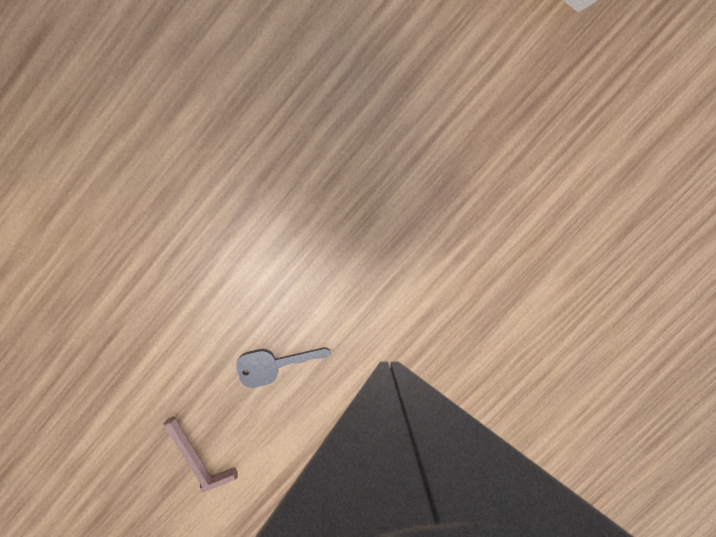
lens-to-pixel (293, 302) distance (inches)	8.1
depth reading for the hex key at (195, 458) (inches)	8.5
pixel (640, 249) camera distance (inches)	9.0
lens-to-pixel (186, 214) distance (inches)	7.3
viewer distance to pixel (349, 26) (inches)	6.8
the hex key at (195, 458) to pixel (349, 26) dist (inches)	10.3
